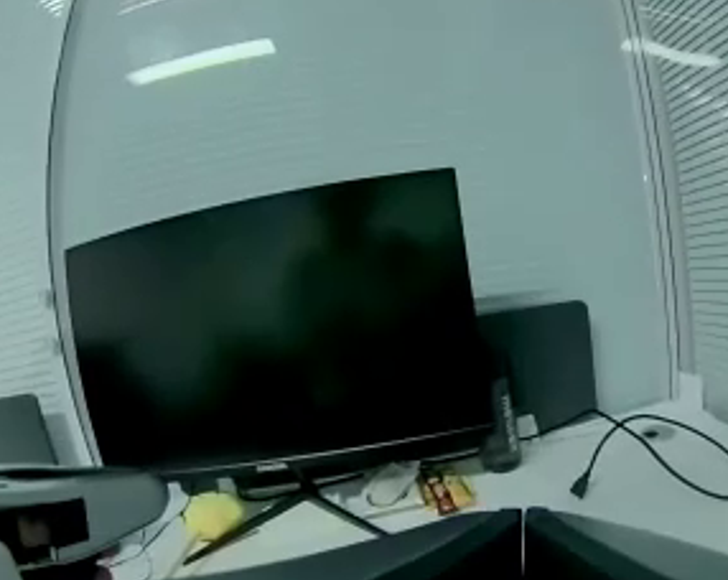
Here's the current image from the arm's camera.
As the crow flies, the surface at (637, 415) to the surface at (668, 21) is 82.3 centimeters.
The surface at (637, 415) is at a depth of 56.8 centimeters.
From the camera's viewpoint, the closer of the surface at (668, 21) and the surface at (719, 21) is the surface at (719, 21).
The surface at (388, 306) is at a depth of 49.2 centimeters.
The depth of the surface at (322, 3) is 70.7 centimeters.
